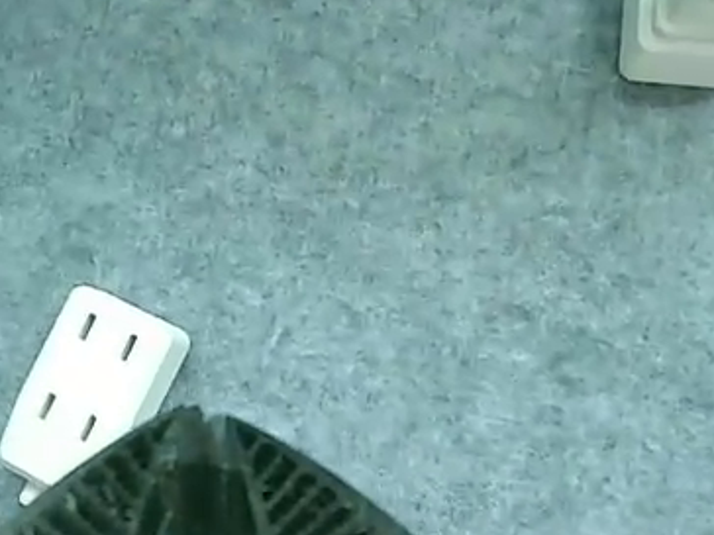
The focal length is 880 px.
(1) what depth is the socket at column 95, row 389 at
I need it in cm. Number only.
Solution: 21.2
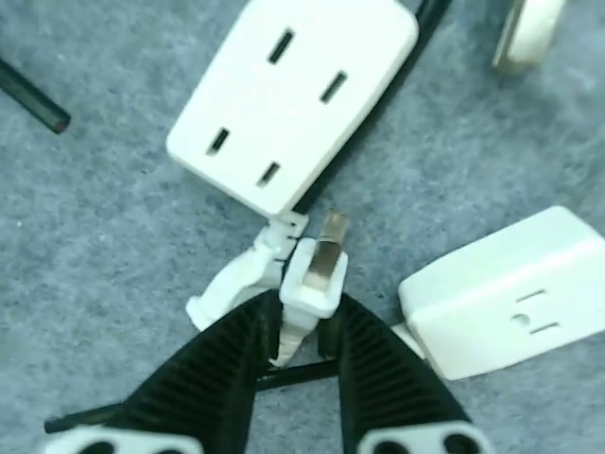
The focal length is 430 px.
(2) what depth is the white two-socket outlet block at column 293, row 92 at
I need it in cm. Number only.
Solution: 7.9
